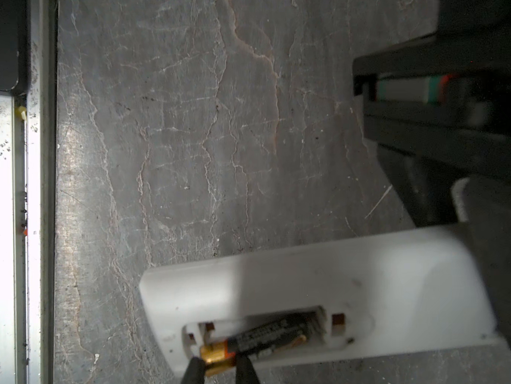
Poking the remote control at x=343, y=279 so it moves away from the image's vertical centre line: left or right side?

left

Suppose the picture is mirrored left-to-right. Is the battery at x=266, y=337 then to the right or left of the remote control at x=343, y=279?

right

